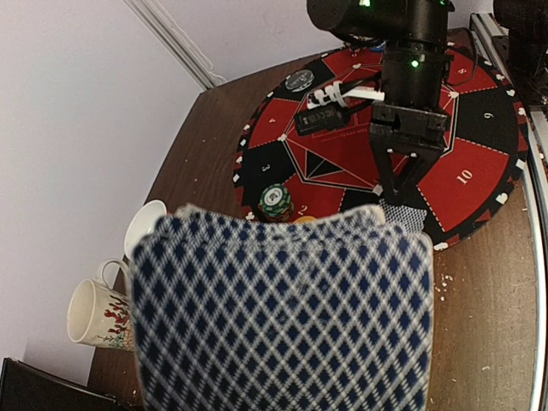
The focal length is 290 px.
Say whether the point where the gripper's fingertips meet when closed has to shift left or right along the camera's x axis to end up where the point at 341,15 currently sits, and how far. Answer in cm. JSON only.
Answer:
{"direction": "right", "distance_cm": 3.8}

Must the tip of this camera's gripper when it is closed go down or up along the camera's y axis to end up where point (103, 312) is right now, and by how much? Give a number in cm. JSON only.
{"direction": "down", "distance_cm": 7.4}

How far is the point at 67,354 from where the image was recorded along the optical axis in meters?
0.423

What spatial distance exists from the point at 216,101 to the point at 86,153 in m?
0.347

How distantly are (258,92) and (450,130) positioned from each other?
1.397ft

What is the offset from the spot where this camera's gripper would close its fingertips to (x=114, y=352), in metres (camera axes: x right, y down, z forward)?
(-0.320, 0.210, 0.346)

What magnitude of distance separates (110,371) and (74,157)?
42.7cm

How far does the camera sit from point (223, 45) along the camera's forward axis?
674 mm

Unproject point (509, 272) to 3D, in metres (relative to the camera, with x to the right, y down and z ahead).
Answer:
(0.232, 0.060, 0.228)

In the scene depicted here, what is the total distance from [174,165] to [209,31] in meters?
0.374

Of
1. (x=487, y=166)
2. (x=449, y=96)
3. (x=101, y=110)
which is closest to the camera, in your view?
(x=487, y=166)

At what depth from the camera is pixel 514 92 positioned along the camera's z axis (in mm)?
305

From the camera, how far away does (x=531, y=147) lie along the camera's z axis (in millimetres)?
266

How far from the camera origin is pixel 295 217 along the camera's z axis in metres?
0.389

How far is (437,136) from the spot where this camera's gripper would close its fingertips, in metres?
0.208

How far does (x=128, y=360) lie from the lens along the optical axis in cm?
41.3

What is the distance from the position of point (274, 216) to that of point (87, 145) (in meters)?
0.447

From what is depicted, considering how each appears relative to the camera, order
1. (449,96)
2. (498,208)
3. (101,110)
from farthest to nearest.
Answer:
1. (101,110)
2. (449,96)
3. (498,208)

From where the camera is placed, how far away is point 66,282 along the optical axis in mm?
452

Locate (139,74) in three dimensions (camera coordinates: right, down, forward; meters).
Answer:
(-0.359, -0.348, 0.603)

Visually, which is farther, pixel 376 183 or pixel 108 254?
pixel 108 254

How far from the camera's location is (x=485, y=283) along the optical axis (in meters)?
0.237

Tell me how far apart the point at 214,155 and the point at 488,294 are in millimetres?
518

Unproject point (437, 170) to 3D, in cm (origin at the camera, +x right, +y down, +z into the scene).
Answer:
(19.1, -5.3, 32.0)

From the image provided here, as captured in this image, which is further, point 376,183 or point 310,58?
point 310,58

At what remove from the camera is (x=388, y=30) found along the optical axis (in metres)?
0.174
